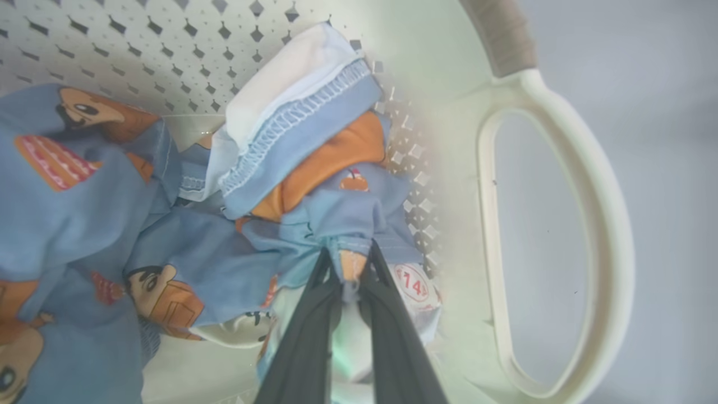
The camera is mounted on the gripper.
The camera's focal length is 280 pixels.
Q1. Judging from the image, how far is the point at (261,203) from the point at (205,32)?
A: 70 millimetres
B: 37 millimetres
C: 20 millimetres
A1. A

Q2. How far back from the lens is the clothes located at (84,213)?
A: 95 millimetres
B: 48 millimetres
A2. A

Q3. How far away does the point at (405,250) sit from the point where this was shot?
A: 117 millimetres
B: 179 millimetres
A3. A

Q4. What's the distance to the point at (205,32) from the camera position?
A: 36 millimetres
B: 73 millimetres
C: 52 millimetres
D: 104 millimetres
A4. D

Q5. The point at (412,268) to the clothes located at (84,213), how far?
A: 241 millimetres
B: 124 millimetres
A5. B

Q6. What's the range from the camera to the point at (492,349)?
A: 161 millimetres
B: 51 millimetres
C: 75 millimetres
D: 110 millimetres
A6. D

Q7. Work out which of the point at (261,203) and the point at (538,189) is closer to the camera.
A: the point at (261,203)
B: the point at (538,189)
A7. A

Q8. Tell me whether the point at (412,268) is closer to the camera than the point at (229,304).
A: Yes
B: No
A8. A

